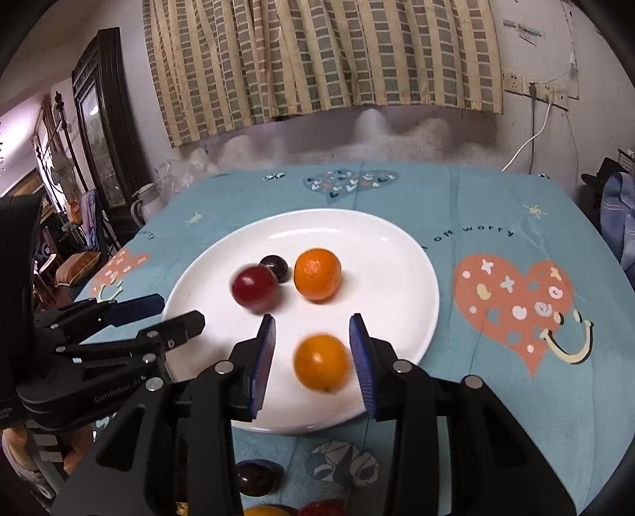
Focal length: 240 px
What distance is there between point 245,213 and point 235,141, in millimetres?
Roughly 817 millimetres in a straight line.
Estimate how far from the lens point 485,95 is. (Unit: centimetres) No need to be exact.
I'd estimate 50 centimetres.
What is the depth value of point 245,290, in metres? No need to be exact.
0.20 metres from the camera.
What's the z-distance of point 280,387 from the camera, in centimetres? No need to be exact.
Somewhere near 16 centimetres.
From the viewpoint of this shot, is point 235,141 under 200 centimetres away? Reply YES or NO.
YES.
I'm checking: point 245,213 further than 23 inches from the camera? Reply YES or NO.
NO.
